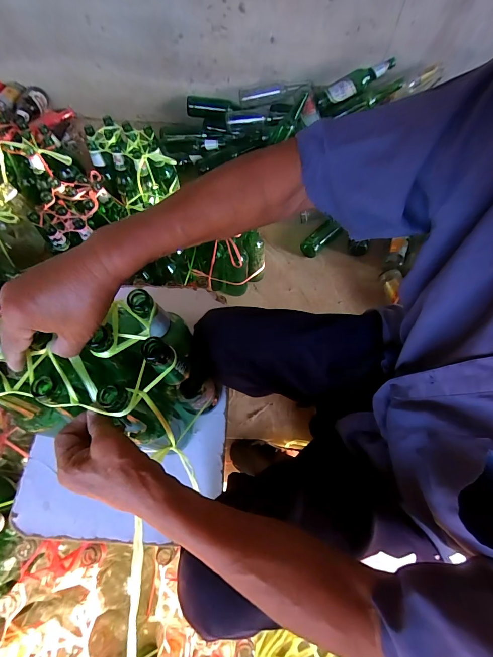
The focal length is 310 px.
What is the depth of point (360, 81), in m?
1.025
